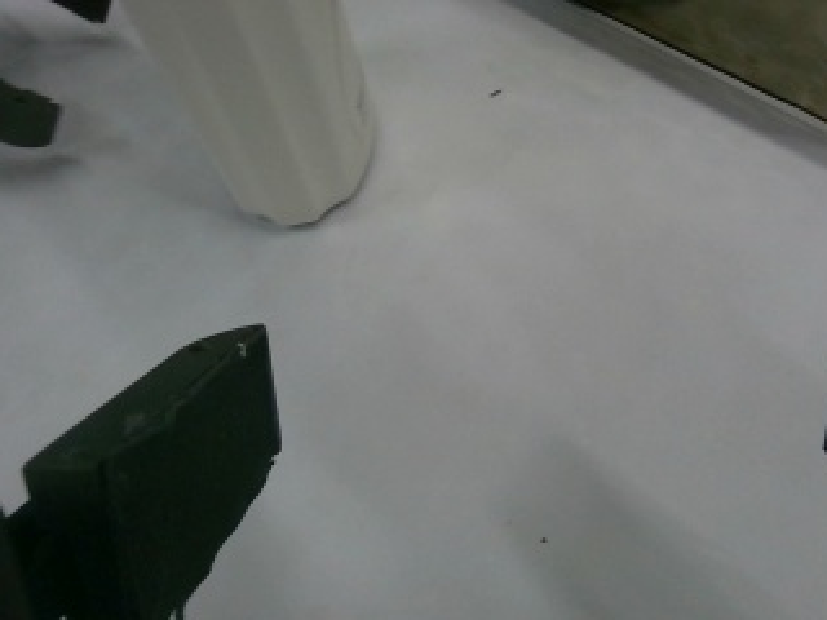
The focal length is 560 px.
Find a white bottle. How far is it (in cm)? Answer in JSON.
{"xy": [259, 63], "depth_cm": 14.8}
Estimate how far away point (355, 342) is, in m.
0.172
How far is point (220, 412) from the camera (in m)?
0.070
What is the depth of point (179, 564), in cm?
6.3
